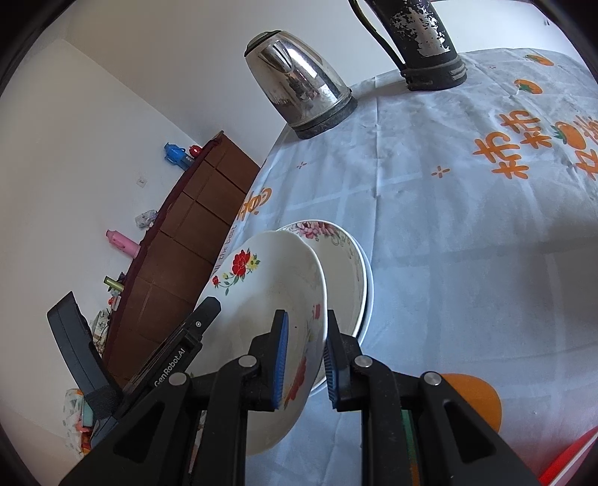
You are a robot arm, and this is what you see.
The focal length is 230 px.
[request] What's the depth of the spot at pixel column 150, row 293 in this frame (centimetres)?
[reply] ~147.4 cm.
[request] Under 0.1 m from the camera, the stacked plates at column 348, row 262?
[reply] No.
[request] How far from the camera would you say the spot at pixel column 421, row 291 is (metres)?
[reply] ~0.160 m.
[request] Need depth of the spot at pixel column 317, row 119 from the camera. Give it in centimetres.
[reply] ~39.6 cm.
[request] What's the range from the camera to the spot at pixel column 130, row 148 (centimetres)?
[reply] ~164.9 cm.
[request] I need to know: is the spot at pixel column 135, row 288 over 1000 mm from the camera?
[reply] Yes.
